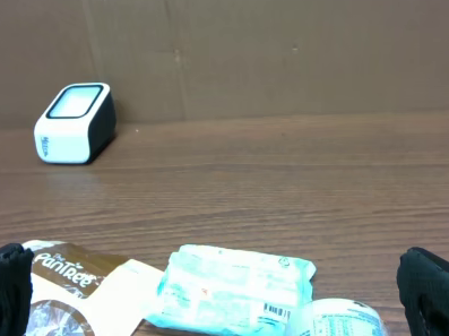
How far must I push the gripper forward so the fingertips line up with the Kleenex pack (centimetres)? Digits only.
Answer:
13.3
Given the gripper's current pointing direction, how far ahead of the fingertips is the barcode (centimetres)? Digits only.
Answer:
11.7
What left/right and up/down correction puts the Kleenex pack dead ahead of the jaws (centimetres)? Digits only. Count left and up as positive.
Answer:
[-0.5, -15.8]
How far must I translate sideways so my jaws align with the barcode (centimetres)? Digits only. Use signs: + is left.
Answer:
-3.2
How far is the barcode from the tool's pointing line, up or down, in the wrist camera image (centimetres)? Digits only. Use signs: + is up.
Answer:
-15.7
